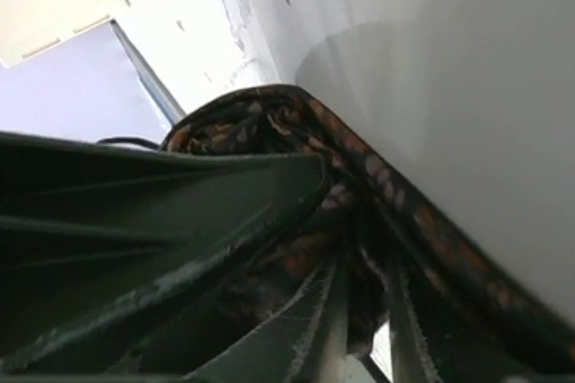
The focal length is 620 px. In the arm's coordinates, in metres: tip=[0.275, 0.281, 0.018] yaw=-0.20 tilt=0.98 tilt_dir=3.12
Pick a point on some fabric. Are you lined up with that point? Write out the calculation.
Fabric: pixel (267, 119)
Where the gripper would land if it went straight down: (367, 264)
Error right in the picture ≈ -0.045 m
Error up in the picture ≈ 0.008 m
Picture right, in the arm's axes = (cos(yaw), sin(yaw)) = (cos(-0.20), sin(-0.20)) = (0.980, -0.199)
Picture up, in the arm's axes = (-sin(yaw), cos(yaw)) = (0.199, 0.980)
Move = error right × picture right + error up × picture up = -0.045 × (0.980, -0.199) + 0.008 × (0.199, 0.980) = (-0.043, 0.017) m
Goal = tip + move = (0.275, 0.281) + (-0.043, 0.017) = (0.232, 0.298) m
Length of the move = √((-0.043)² + 0.017²) = 0.046 m
Lined up (within 0.02 m)? 0.046 ≥ 0.02, so no
